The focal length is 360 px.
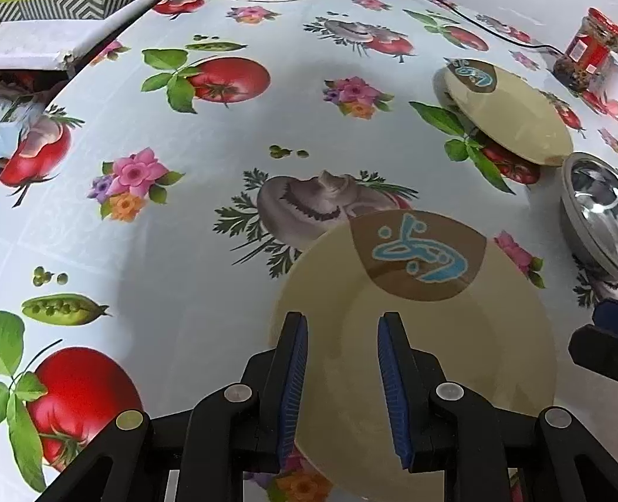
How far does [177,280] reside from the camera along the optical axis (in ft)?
0.573

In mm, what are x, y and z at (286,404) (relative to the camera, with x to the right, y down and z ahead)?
(-6, 37, 81)

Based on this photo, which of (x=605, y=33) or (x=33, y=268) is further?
(x=605, y=33)

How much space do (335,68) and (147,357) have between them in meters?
0.266

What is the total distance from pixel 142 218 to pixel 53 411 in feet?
0.381

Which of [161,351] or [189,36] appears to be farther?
[189,36]

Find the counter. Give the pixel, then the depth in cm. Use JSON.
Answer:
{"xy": [178, 214], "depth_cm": 19.3}

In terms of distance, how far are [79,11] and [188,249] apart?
0.367 meters

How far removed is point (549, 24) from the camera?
1.689 ft

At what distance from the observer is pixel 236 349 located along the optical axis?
0.534ft

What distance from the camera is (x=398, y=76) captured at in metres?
0.299

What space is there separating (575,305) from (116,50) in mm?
433

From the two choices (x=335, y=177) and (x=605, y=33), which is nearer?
(x=335, y=177)

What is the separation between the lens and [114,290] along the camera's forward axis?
0.166 metres

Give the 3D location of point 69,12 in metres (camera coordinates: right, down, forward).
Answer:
(-0.301, -0.280, 0.294)

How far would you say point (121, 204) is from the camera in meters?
0.190

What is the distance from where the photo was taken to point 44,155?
19.7 centimetres

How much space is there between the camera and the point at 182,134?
0.731 feet
